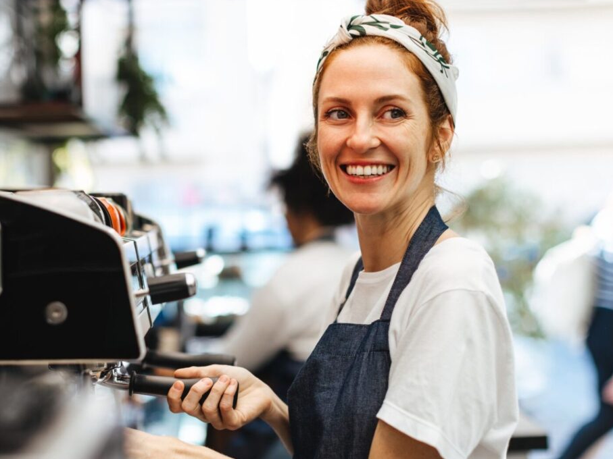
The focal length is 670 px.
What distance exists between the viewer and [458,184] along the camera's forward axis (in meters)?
1.42

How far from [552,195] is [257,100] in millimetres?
1857

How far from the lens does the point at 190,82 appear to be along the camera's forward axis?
12.8ft

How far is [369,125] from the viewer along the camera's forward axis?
1040 millimetres

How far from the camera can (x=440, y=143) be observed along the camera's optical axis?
113 centimetres

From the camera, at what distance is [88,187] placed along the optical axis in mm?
3401

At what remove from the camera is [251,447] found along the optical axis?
2.03 metres

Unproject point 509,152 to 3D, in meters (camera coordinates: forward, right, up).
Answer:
(4.08, 1.22, 0.46)

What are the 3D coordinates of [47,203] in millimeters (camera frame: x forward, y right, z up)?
(714, -280, 28)

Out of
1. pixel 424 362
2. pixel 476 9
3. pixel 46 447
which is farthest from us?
pixel 476 9

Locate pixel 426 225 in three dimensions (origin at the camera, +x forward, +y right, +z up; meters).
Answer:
(1.09, 0.19, 0.01)

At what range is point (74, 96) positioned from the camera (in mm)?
2477

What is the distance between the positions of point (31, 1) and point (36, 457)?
2.61m

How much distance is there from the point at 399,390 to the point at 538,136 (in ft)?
11.5

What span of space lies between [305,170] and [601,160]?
8.65ft

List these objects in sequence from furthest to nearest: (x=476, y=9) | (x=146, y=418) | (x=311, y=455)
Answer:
1. (x=476, y=9)
2. (x=146, y=418)
3. (x=311, y=455)

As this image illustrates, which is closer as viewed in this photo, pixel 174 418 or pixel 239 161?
pixel 174 418

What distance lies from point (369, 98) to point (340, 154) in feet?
0.35

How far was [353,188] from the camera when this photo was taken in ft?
3.53

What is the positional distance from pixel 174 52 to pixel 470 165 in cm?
187

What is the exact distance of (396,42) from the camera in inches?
41.1

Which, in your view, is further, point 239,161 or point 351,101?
point 239,161

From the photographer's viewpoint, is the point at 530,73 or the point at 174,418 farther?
the point at 530,73
